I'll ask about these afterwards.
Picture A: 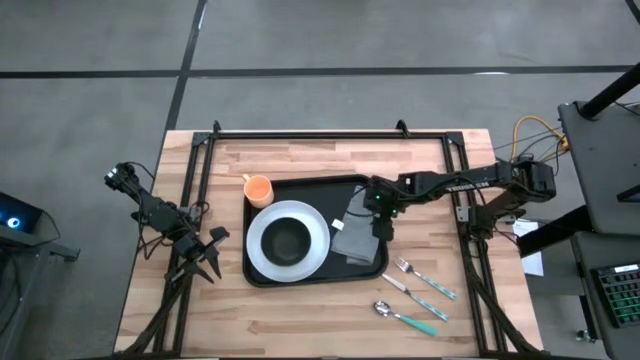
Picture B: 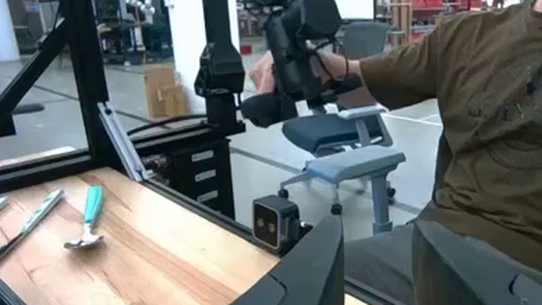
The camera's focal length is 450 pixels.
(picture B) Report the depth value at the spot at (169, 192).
64.9 cm
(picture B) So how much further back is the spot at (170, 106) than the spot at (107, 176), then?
294.7 cm
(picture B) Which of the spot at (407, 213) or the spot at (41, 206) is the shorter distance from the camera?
the spot at (41, 206)
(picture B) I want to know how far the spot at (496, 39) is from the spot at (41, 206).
67.9 cm
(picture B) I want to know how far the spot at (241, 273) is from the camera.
44.3 cm
